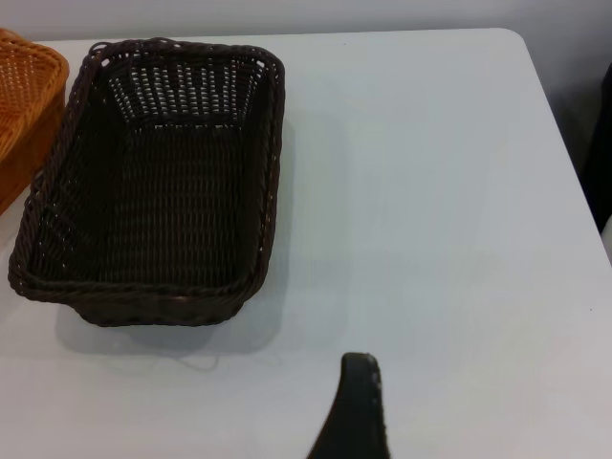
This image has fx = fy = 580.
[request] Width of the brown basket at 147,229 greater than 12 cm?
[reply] Yes.
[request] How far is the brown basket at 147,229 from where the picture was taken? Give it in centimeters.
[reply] About 59.5 cm.
